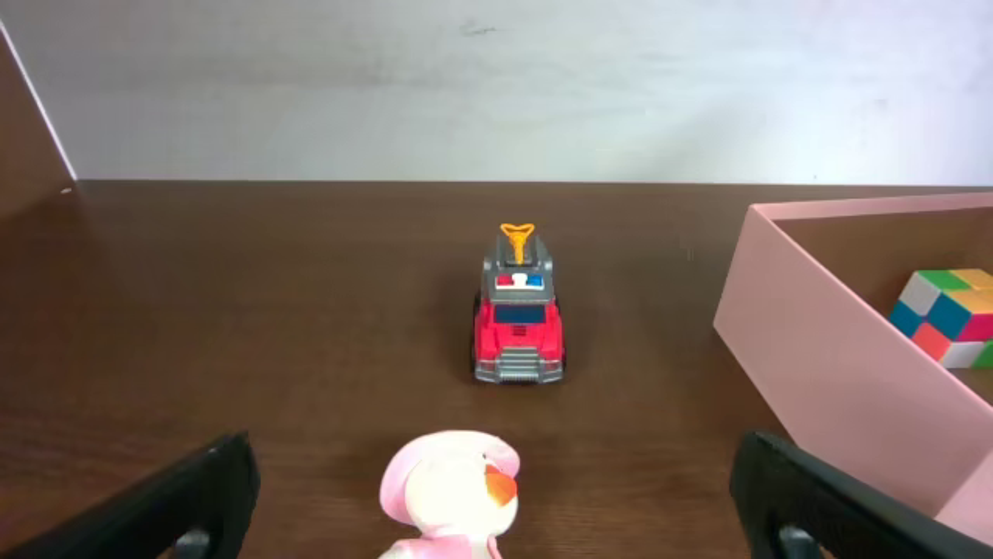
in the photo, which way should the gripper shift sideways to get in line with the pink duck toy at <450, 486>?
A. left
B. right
A. left
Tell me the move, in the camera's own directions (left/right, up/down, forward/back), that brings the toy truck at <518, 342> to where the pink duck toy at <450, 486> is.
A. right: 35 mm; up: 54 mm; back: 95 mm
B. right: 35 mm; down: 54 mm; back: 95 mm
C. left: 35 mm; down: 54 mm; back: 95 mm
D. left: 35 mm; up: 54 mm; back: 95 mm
C. left: 35 mm; down: 54 mm; back: 95 mm
